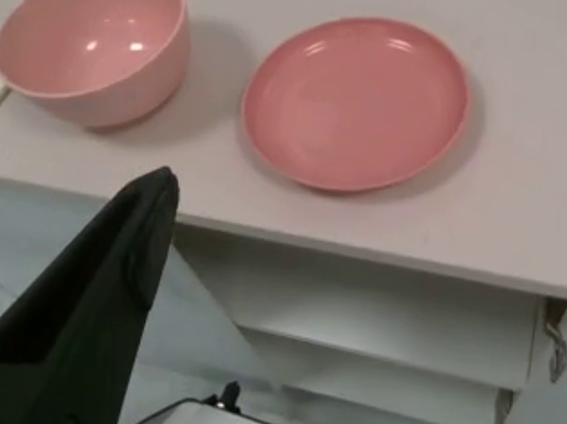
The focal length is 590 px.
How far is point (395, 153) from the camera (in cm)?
43.2
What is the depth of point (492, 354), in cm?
70.0
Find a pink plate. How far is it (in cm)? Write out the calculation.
Position in the image: (355, 108)
Edge pixels: (243, 105), (467, 105)
Apparent span = 467 − 243 = 224 px
True span ≈ 16.9 cm
Distance = focal length × true span / apparent span = 590 × 16.9 / 224 = 44.5 cm
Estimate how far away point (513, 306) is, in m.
0.725
